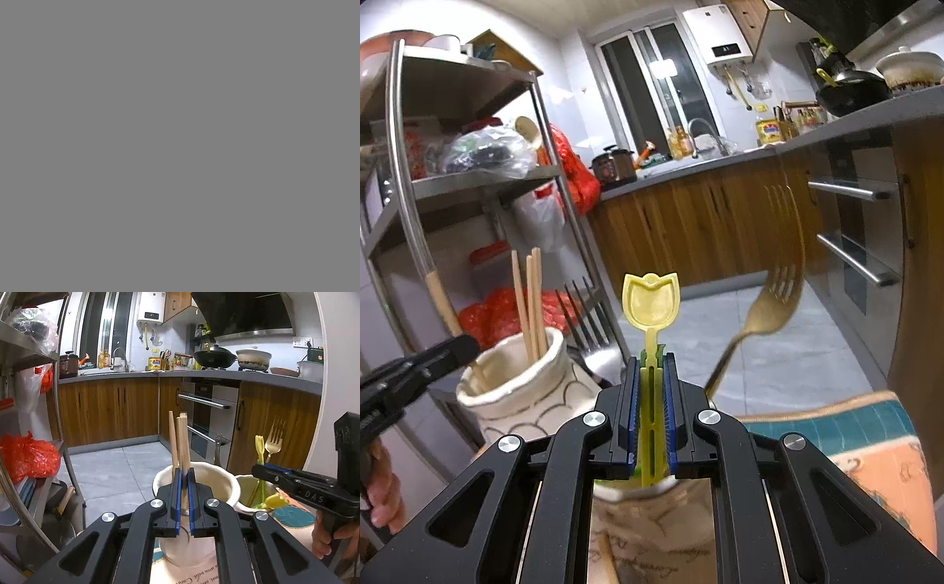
As for pixel (x=172, y=548) and the pot near (x=224, y=484), the farther away is the pot near (x=224, y=484).
The distance between the lens and pixel (x=305, y=473) is 16.1 cm.
Comparing pixel (x=106, y=403) and pixel (x=174, y=451), the smaller distance from the camera belongs to pixel (x=174, y=451).
The pot near (x=224, y=484) and pixel (x=106, y=403) sit about 148.7 cm from each other.
The depth of pixel (x=206, y=545) is 11.9 cm.
Measured from the camera, the farther of pixel (x=73, y=416) and pixel (x=160, y=329) is pixel (x=160, y=329).
distance from pixel (x=174, y=451) to pixel (x=305, y=473) is roughly 18.6 cm
